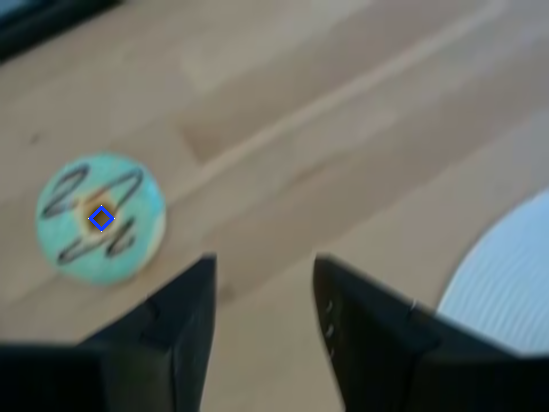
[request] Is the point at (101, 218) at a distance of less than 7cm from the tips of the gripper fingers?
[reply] No
